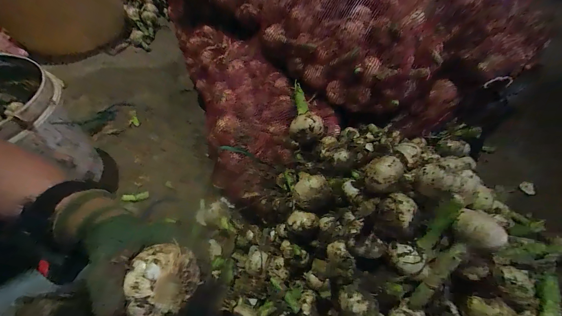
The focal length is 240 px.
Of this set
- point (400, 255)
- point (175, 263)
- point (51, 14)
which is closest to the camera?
point (175, 263)

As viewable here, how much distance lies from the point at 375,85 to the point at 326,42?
0.469 feet

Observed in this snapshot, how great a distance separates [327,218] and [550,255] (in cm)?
31.2

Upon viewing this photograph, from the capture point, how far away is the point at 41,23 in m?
0.98

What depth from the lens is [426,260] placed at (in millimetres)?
296

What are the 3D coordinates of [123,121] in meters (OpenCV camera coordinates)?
(-0.473, -0.108, 0.732)

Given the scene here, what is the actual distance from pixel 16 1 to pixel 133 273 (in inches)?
52.97

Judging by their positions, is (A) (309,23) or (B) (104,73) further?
(B) (104,73)

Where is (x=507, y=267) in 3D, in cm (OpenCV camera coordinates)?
(31.4, 15.1, 33.7)

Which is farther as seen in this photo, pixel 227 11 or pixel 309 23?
pixel 227 11

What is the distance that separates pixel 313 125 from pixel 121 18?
1.03 metres

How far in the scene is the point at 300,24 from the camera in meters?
0.54

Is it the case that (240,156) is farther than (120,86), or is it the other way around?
(120,86)

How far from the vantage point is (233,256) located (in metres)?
0.50

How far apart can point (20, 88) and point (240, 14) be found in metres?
0.53

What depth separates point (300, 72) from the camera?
562mm

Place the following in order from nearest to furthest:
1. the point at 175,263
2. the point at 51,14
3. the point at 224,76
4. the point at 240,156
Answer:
the point at 175,263, the point at 240,156, the point at 224,76, the point at 51,14

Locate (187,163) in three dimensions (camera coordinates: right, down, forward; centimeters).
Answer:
(-25.7, 1.5, 67.4)

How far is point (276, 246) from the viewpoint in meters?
0.50

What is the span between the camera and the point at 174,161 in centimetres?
67.8

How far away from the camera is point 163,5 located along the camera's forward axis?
119.5 cm

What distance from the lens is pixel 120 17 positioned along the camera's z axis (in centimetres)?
99.7

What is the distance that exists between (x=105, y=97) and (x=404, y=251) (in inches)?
35.68
